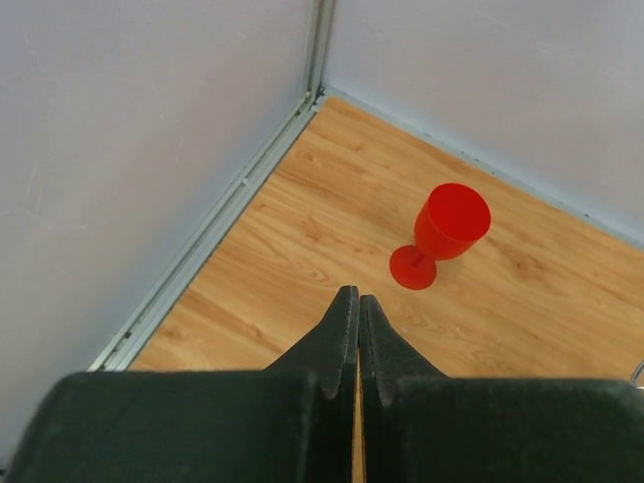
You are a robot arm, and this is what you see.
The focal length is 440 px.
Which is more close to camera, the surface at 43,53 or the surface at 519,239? The surface at 43,53
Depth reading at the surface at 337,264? Approx. 64.1 centimetres
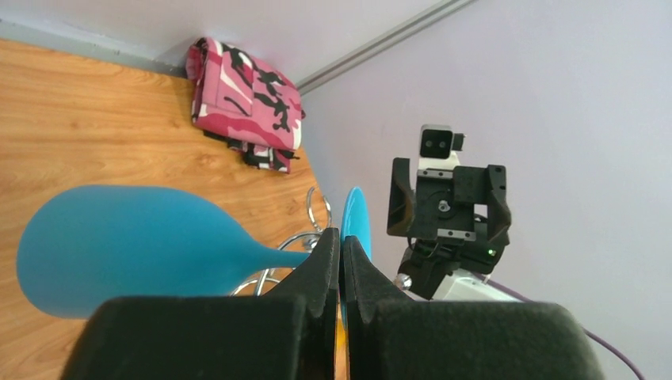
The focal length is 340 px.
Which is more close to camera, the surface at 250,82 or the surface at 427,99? The surface at 250,82
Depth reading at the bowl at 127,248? Approx. 15.7 centimetres
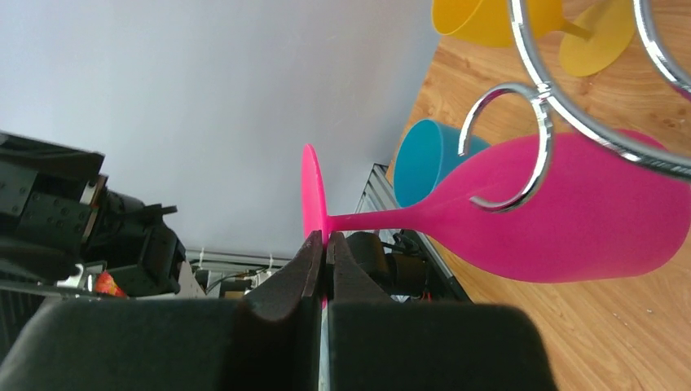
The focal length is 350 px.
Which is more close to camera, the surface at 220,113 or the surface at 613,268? The surface at 613,268
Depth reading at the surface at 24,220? Approx. 26.4 centimetres
